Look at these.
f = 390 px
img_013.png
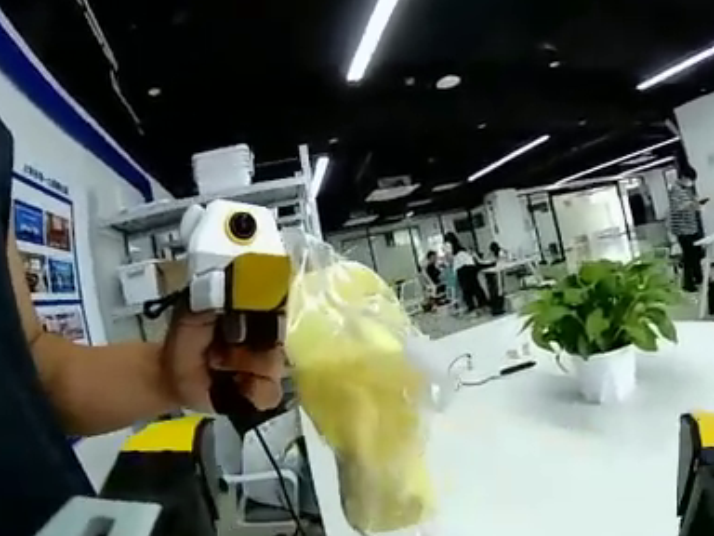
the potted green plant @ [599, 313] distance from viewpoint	63.8 cm
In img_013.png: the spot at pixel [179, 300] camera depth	26.6 cm
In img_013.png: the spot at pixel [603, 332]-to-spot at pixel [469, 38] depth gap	189.4 cm
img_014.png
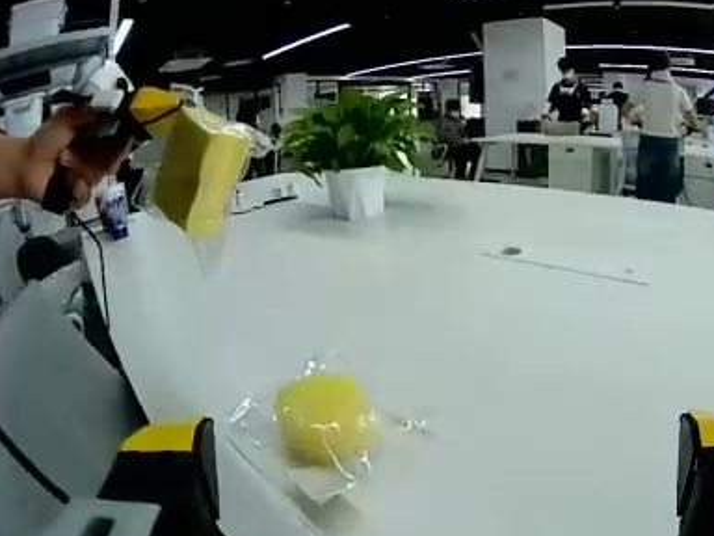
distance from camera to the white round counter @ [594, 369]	32.6 cm
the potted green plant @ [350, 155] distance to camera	89.6 cm
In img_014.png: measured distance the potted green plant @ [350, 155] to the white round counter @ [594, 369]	72.3 cm
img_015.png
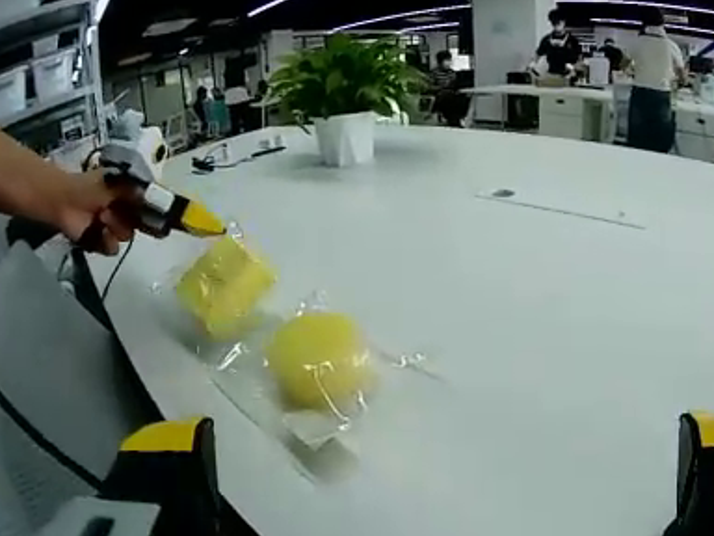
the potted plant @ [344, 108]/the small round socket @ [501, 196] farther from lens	The potted plant
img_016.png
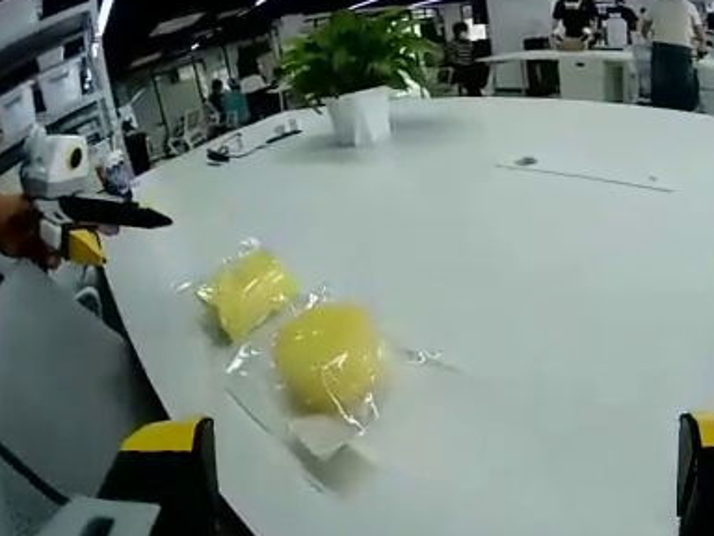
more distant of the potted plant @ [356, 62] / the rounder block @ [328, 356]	The potted plant
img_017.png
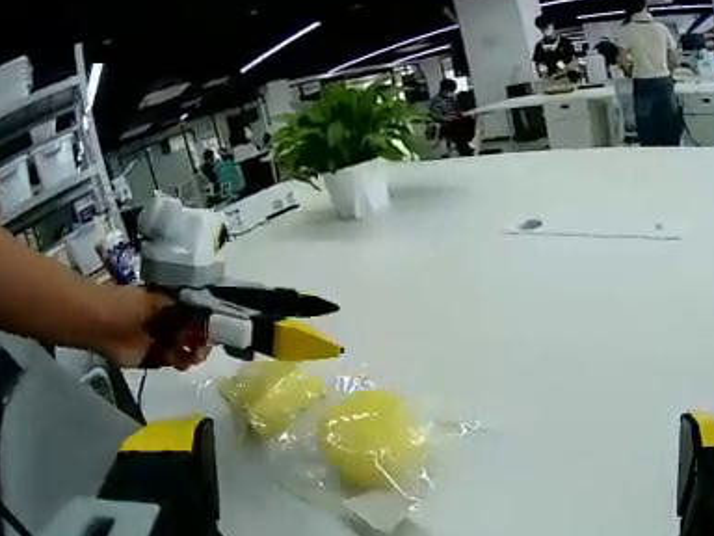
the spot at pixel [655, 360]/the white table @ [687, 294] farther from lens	The white table @ [687, 294]
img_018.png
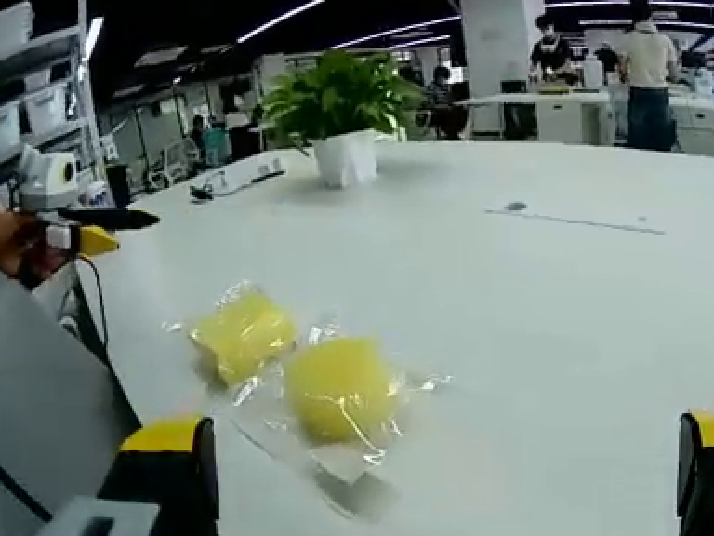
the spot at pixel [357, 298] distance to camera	44.7 cm
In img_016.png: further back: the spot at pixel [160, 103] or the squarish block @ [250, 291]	The spot at pixel [160, 103]
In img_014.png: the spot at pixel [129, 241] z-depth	114.3 cm
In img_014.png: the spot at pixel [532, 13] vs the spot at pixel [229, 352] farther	The spot at pixel [532, 13]
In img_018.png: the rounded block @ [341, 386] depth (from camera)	26.0 cm
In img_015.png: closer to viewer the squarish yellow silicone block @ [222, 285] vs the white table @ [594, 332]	The white table
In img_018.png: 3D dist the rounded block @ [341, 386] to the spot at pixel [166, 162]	671.6 cm
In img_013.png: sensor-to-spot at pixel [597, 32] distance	234.4 cm
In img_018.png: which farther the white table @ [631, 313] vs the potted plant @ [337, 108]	The potted plant
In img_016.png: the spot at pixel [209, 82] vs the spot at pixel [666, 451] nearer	The spot at pixel [666, 451]
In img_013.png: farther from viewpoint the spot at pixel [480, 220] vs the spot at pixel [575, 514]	The spot at pixel [480, 220]
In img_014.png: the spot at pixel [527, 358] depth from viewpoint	36.8 cm
